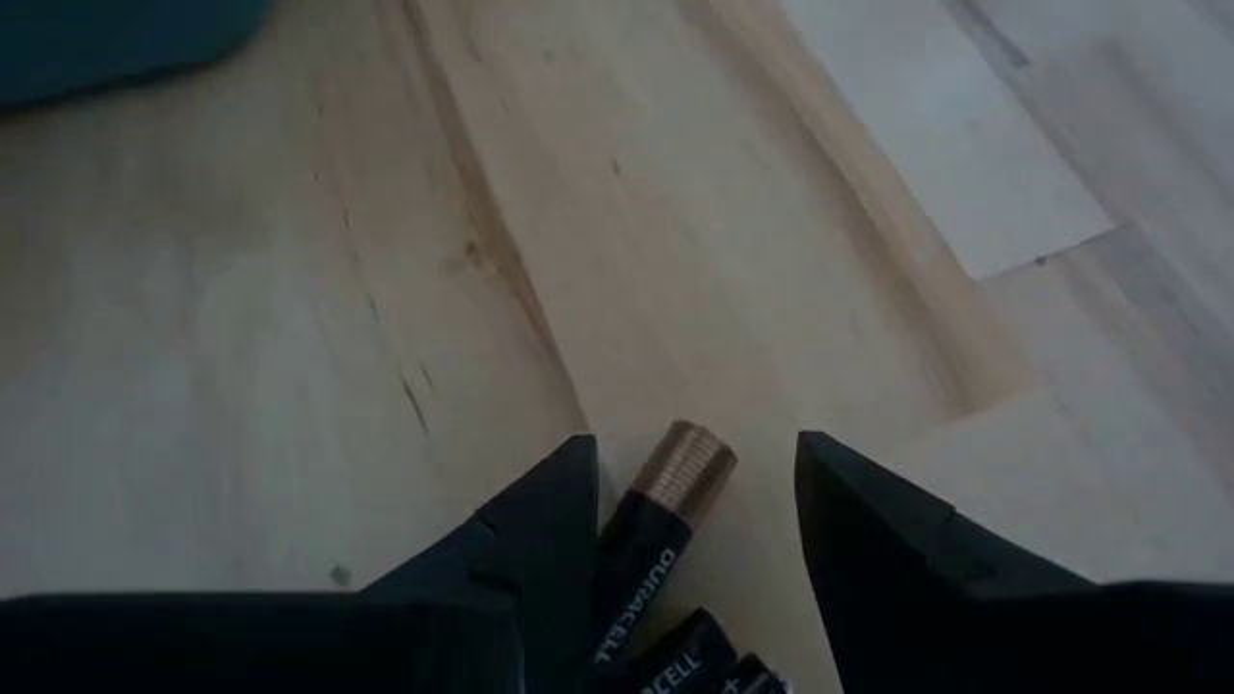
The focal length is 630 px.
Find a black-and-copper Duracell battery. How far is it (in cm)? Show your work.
Location: (683, 475)
Edges: (608, 524), (674, 564)
Size in the image = √((674 - 608)² + (564 - 524)²) = 77 px
Real size ≈ 1.3 cm
Depth = focal length · real size / size in the image = 630 · 1.3 / 77 = 10.6 cm
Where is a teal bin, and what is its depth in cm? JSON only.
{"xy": [80, 45], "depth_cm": 13.9}
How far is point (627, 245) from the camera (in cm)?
14.2
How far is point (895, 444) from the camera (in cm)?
12.6
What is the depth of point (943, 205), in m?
0.149
